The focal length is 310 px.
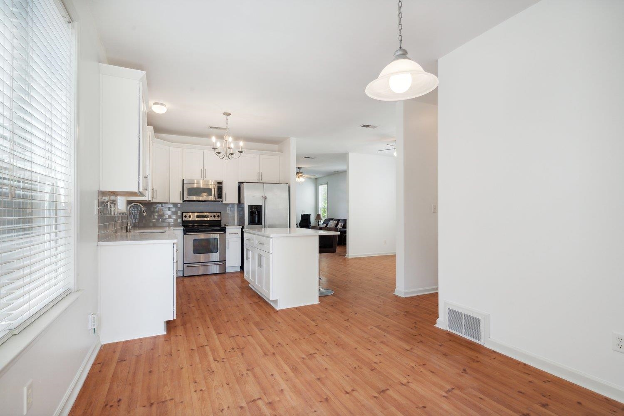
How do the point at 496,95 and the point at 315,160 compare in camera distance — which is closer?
the point at 496,95

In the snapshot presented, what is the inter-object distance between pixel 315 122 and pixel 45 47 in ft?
12.8

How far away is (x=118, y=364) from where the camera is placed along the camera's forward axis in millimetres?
2305

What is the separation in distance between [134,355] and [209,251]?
123 inches

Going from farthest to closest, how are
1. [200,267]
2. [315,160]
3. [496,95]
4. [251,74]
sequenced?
[315,160] → [200,267] → [251,74] → [496,95]

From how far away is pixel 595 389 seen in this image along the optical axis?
191 centimetres

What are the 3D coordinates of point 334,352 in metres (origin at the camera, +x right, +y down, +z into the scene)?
(0.18, 1.17, 2.49)

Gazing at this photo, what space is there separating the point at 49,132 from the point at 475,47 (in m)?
3.17

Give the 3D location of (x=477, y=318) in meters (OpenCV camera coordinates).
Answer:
(1.44, 0.96, 2.67)

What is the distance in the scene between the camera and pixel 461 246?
2.83m

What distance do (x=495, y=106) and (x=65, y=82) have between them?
10.1 ft

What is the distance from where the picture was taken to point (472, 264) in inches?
107

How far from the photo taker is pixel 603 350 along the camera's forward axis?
190cm

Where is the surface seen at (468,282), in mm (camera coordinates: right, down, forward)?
(1404, 669, 2758)

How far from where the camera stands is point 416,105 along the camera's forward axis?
4039 mm

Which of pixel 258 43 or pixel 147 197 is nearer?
pixel 258 43

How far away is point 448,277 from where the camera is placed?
9.72ft

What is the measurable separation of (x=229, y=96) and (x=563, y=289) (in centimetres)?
388

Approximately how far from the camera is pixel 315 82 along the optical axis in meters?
3.58

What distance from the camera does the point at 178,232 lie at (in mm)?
5406

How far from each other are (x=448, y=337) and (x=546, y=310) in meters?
0.87

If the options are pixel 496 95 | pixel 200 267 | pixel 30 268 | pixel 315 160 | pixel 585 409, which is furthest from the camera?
pixel 315 160

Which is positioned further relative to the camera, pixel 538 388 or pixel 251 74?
pixel 251 74
